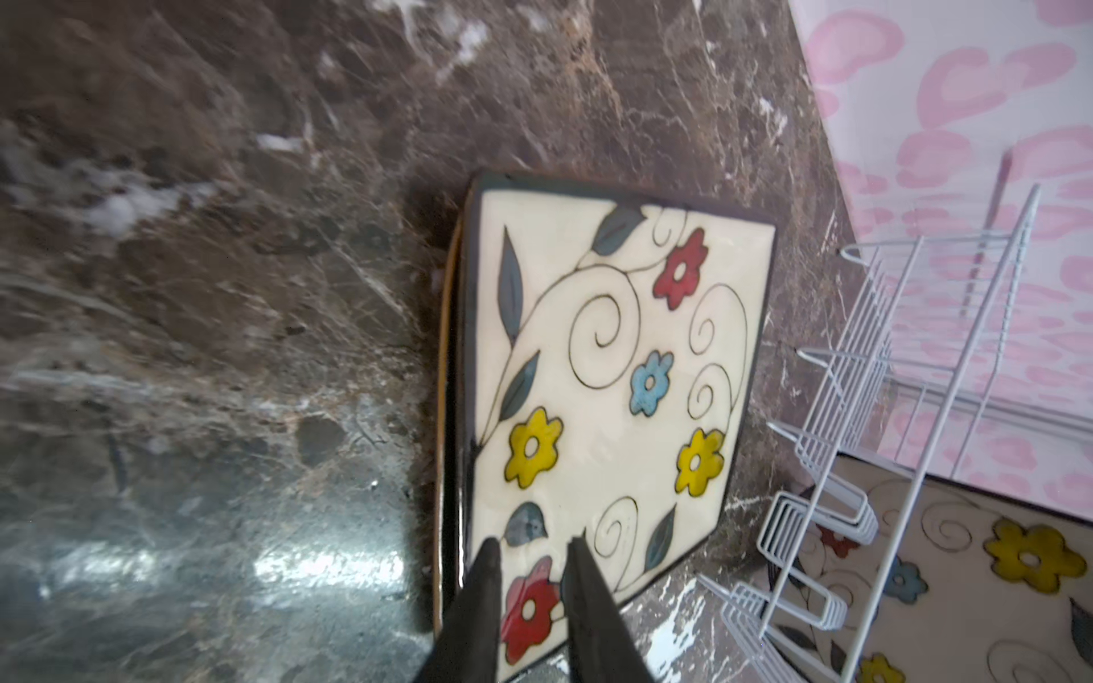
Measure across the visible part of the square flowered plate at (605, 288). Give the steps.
Actual size ≈ 20.6 cm
Edge pixels: (548, 652), (621, 189)
Size in pixels = sqrt((621 - 548)^2 + (652 - 189)^2) = 469 px
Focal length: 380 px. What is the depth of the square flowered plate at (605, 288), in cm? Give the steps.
Depth = focal length * actual size / size in pixels = 380 * 20.6 / 469 = 16.7 cm
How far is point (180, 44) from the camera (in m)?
0.09
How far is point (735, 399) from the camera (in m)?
0.26
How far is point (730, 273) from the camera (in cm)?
21.7
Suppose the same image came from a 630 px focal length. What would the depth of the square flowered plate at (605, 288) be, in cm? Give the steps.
Depth = focal length * actual size / size in pixels = 630 * 20.6 / 469 = 27.7 cm
